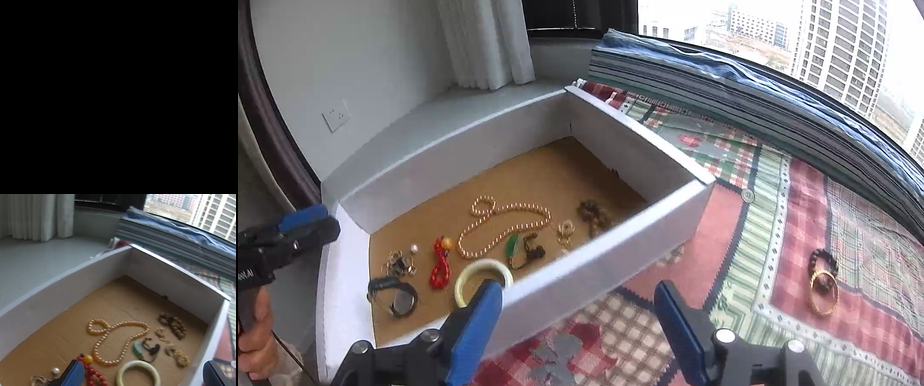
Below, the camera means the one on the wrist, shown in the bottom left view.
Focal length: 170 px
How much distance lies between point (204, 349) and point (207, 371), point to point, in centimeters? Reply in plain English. I'd say 19.8 centimeters.
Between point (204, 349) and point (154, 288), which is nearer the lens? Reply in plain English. Should be point (204, 349).
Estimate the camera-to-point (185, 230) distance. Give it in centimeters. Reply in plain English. 64.9 centimeters or so.
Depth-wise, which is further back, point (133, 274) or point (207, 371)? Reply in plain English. Point (133, 274) is further away.
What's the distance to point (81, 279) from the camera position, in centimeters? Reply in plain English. Estimated at 38.0 centimeters.
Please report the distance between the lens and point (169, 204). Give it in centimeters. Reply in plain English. Looks like 73.2 centimeters.
